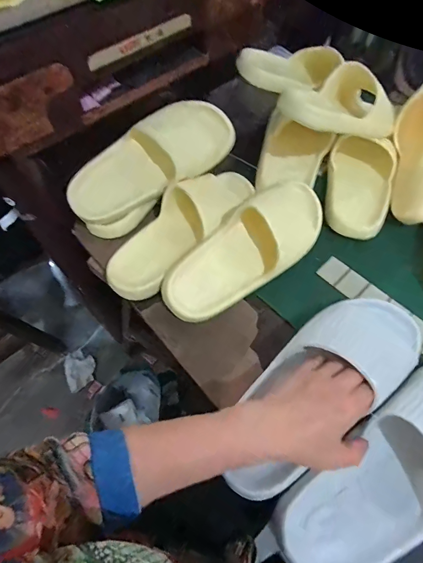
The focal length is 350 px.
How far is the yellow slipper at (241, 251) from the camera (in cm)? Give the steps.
Edges: (168, 309), (316, 195)
Real size across the view ≈ 23.5 cm
Apparent size = sqrt((316 - 168)^2 + (309 - 195)^2) = 187 px
Distance = focal length * real size / apparent size = 350 * 23.5 / 187 = 44.0 cm
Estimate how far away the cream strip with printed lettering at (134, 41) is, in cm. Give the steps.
Edges: (88, 67), (191, 21)
Real size across the view ≈ 13.5 cm
Apparent size = sqrt((191 - 88)^2 + (67 - 21)^2) = 113 px
Distance = focal length * real size / apparent size = 350 * 13.5 / 113 = 41.8 cm
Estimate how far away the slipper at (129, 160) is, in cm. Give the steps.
Edges: (67, 202), (226, 117)
Real size across the view ≈ 25.6 cm
Apparent size = sqrt((226 - 67)^2 + (202 - 117)^2) = 180 px
Distance = focal length * real size / apparent size = 350 * 25.6 / 180 = 49.8 cm
